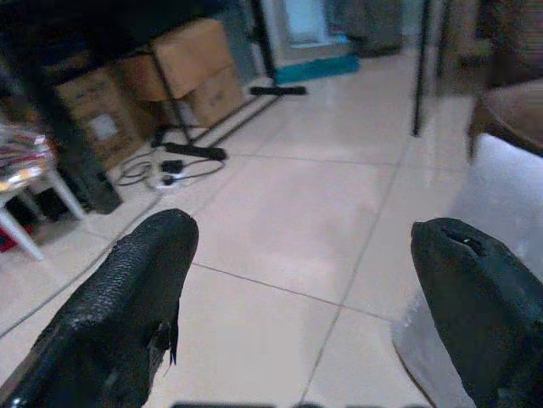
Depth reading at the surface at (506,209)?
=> Roughly 0.417 m.
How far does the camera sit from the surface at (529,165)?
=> Estimated at 0.424 m.
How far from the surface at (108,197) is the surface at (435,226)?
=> Just about 1.296 m.
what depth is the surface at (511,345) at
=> Maybe 0.065 m.
